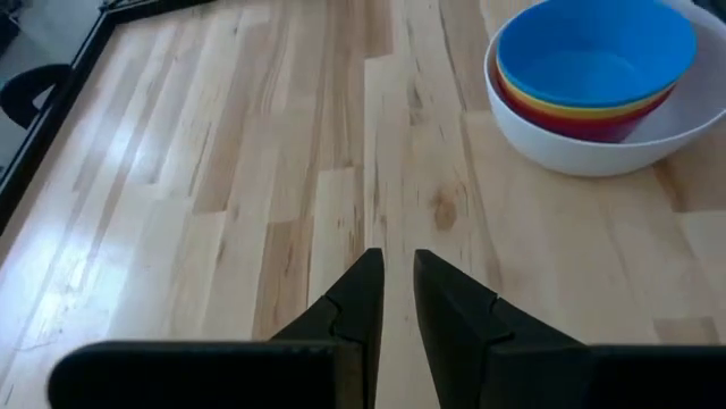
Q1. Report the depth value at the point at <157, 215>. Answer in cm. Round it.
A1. approximately 36 centimetres

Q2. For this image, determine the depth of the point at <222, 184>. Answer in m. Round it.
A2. approximately 0.36 metres

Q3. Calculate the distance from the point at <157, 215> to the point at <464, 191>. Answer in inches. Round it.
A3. approximately 12 inches

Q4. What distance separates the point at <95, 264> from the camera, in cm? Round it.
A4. approximately 35 centimetres

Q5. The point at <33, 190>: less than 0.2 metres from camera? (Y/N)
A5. N

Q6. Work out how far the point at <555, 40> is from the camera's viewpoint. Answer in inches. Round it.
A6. approximately 12 inches

